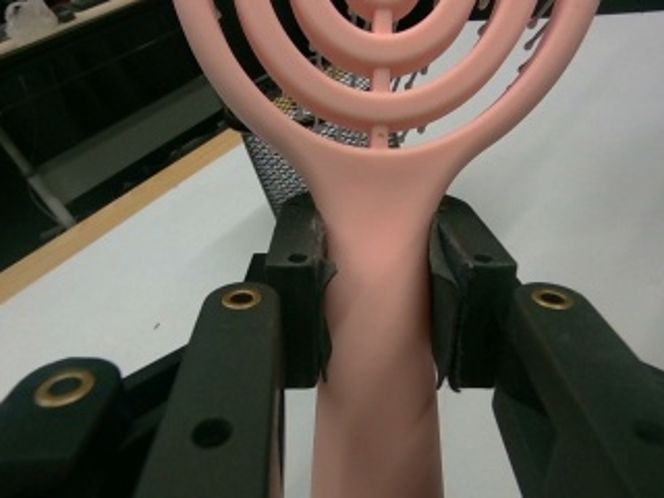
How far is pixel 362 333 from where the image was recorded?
97 mm

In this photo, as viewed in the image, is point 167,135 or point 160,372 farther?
point 167,135

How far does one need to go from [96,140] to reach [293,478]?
169.3 centimetres

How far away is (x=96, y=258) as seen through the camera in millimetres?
358

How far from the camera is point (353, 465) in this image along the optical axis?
0.329ft

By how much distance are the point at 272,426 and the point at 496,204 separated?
0.25 metres

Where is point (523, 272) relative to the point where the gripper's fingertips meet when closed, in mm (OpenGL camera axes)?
(85, -10, -115)

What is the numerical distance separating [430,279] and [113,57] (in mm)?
1838

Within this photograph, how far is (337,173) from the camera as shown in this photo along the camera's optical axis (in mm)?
93

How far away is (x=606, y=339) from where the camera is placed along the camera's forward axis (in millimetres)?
63

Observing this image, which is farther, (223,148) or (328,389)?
(223,148)

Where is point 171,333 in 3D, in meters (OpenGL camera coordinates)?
(-0.094, -0.049, -0.265)

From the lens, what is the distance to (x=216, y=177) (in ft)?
1.34

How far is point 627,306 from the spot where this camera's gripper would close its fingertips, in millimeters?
147

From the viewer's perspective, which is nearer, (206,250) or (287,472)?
(287,472)

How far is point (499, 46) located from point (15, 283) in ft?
1.41

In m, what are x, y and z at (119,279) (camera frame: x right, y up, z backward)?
(-0.152, -0.022, -0.325)

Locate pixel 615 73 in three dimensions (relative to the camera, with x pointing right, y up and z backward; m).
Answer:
(0.228, 0.141, -0.355)

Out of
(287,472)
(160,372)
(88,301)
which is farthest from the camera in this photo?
(88,301)

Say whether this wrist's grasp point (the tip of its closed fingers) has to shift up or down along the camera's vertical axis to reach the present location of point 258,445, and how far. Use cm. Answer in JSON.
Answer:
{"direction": "down", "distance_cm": 1.9}

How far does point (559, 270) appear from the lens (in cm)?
22.1

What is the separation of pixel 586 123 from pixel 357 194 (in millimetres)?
289

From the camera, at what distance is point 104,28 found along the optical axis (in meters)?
1.10

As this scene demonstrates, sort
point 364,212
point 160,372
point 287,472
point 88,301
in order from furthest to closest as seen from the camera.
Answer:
point 88,301, point 287,472, point 364,212, point 160,372

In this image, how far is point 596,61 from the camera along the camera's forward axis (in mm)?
380

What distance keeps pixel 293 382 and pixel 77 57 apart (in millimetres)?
1819

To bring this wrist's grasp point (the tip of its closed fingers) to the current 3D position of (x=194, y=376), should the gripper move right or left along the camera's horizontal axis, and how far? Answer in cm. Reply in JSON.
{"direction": "left", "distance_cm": 3.1}
